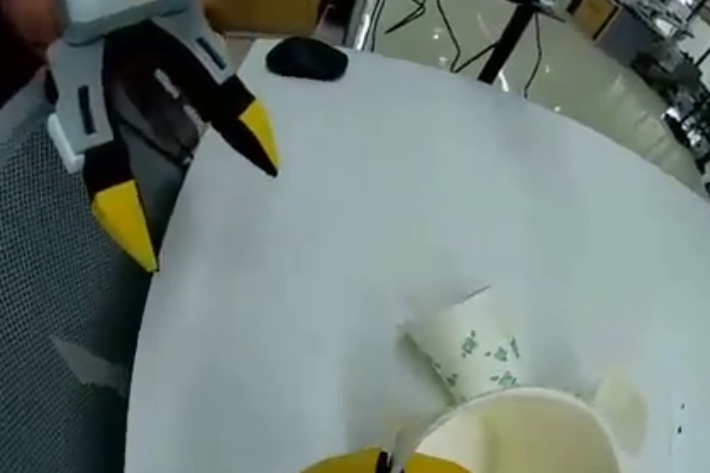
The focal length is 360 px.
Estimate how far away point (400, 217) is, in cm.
32.0
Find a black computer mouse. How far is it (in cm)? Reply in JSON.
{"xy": [307, 58], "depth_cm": 35.2}
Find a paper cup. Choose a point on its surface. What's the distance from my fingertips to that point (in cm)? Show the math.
Where the fingertips would meet: at (417, 419), depth ≈ 12.8 cm
Paper cup: at (465, 338), depth ≈ 21.9 cm
Ahead = object depth − fingertip depth = 21.9 − 12.8 = 9.1 cm
Right of the fingertips ≈ 3.7 cm
Down from the fingertips ≈ -1.5 cm
Total distance = √(ahead² + right² + down²) = √(9.1² + 3.7² + (-1.5)²) = 9.9 cm
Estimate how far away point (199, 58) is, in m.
0.15
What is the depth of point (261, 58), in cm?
36.7
